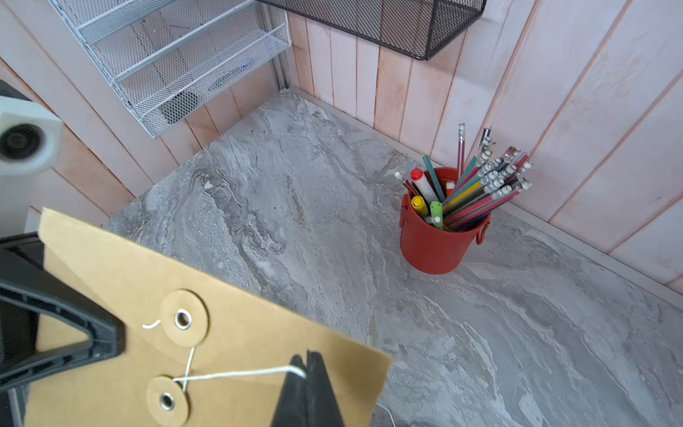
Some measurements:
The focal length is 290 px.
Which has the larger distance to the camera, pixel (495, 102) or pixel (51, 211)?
Pixel (495, 102)
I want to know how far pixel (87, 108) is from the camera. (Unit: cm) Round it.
~46cm
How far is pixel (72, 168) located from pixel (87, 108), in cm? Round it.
~11cm
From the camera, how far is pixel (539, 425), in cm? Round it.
~36cm
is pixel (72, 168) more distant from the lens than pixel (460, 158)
Yes
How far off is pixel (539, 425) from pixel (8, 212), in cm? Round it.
~51cm
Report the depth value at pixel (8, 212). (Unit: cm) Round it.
~14cm
